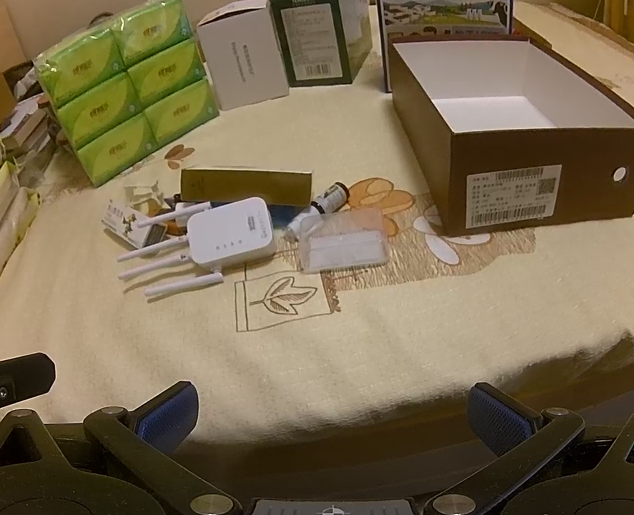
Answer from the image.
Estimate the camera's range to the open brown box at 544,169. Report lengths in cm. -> approx. 34.7 centimetres
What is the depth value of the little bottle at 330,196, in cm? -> approx. 45.4 centimetres
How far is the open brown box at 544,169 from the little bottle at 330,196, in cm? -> approx. 22.9 centimetres
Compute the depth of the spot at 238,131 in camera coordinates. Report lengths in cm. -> approx. 66.9 centimetres
